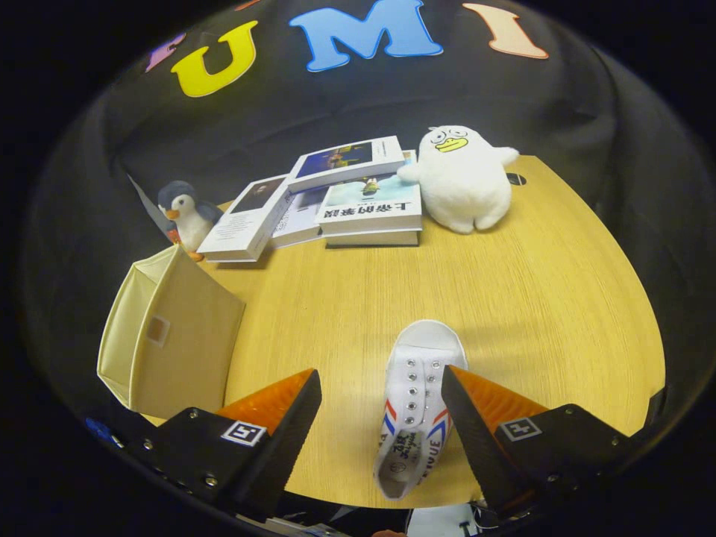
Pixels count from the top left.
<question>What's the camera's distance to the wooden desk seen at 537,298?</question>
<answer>roughly 0.263 metres</answer>
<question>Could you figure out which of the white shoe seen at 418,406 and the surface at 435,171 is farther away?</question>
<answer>the surface at 435,171</answer>
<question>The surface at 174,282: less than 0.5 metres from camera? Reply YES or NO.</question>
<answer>YES</answer>
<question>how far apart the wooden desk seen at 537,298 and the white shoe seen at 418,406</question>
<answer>roughly 0.225 metres</answer>
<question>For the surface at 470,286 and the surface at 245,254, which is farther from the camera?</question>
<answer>the surface at 245,254</answer>
